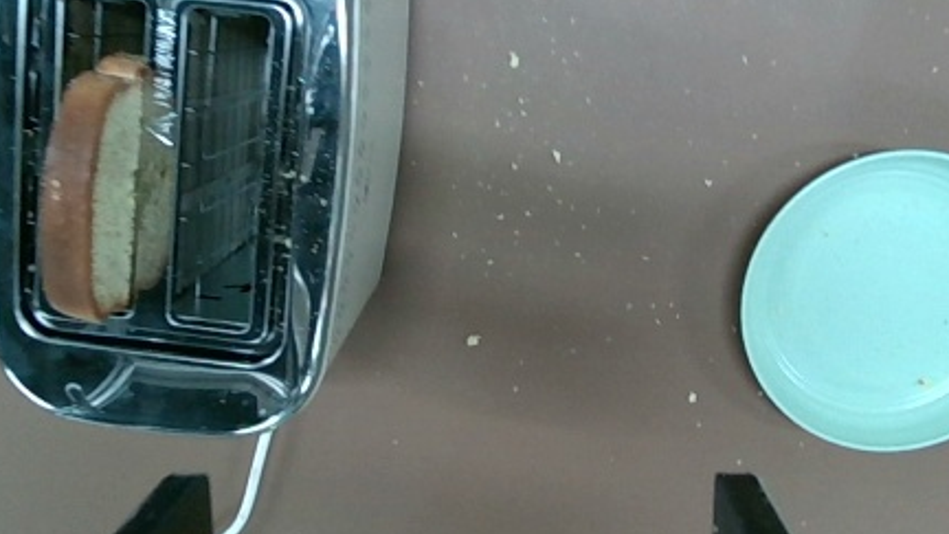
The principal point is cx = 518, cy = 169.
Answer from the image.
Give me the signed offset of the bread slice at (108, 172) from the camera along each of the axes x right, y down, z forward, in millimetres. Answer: -157, 1, 324
